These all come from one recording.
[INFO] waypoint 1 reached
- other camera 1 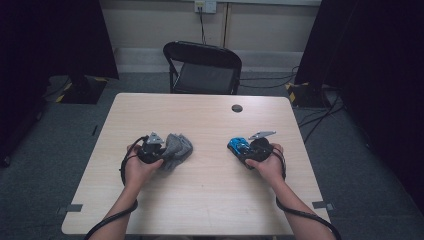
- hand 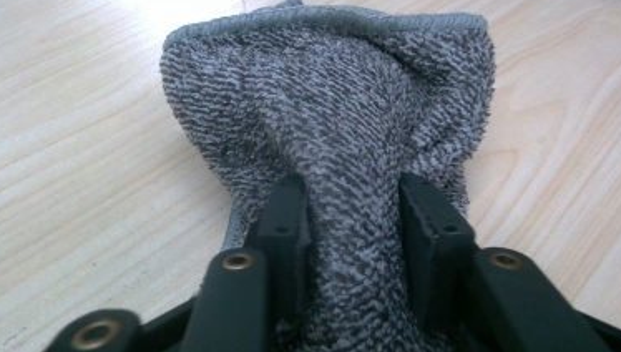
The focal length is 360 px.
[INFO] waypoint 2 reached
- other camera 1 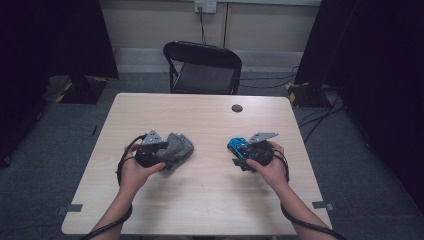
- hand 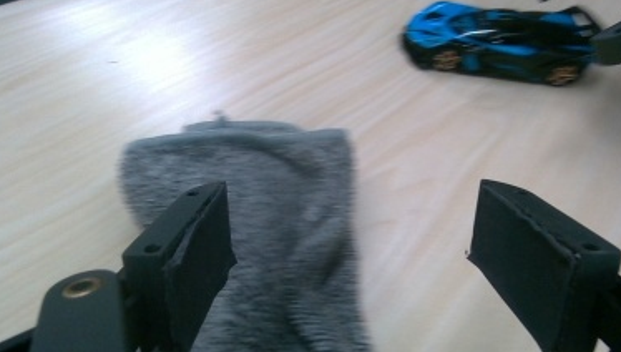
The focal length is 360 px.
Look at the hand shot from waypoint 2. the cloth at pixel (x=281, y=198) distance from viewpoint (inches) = 6.7
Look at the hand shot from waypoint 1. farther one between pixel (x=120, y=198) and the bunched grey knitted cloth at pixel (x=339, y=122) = pixel (x=120, y=198)
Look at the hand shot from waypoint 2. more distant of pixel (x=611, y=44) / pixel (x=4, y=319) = pixel (x=611, y=44)
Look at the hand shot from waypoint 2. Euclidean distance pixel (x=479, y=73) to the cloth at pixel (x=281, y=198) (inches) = 8.1
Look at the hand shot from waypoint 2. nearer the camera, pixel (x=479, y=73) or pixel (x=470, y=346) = pixel (x=470, y=346)
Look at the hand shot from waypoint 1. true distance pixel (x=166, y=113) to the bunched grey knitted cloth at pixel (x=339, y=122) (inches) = 3.7
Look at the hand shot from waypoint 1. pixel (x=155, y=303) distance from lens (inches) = 4.7
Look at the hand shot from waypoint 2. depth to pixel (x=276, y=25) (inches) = 12.2
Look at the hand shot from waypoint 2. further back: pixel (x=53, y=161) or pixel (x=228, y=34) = pixel (x=228, y=34)
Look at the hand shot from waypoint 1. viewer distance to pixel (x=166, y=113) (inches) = 6.1
